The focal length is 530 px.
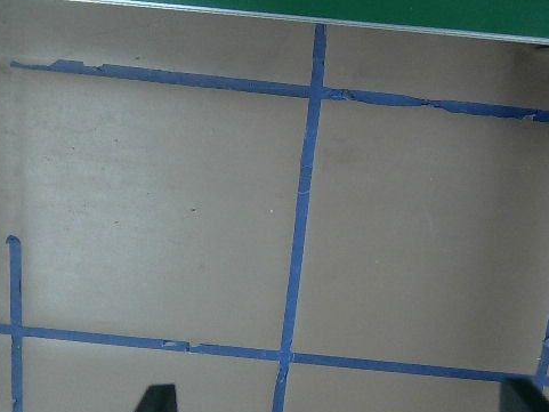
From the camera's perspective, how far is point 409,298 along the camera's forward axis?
475 mm

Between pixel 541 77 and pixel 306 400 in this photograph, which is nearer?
pixel 541 77

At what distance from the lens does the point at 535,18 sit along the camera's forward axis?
348 mm

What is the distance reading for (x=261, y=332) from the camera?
48.9 cm

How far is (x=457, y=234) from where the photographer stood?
1.509ft

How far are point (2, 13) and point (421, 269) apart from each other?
41.0 cm

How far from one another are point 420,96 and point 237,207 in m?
0.18

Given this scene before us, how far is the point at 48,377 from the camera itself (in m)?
0.51

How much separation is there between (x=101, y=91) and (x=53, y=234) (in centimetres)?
13.4

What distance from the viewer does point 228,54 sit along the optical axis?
0.43m

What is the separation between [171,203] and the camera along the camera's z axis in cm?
46.4

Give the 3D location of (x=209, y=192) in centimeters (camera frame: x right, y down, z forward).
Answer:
(-5.6, -1.2, 46.0)

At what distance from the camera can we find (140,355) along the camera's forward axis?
19.63 inches

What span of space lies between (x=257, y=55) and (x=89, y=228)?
210mm

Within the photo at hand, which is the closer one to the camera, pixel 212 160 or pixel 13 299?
pixel 212 160

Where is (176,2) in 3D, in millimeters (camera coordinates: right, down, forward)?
(-65, -136, 356)

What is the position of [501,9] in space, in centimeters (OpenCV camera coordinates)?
(15.2, -13.1, 34.8)

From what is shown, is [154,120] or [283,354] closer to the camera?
[154,120]

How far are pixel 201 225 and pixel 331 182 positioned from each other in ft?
0.39

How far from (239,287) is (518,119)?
0.28m

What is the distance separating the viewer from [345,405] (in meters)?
0.50
